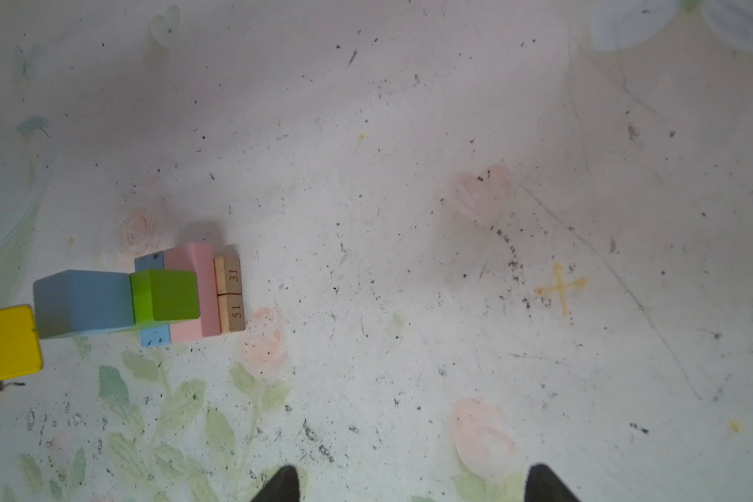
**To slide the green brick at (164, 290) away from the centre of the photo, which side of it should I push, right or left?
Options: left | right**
right

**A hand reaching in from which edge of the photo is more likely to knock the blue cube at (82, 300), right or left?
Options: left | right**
left

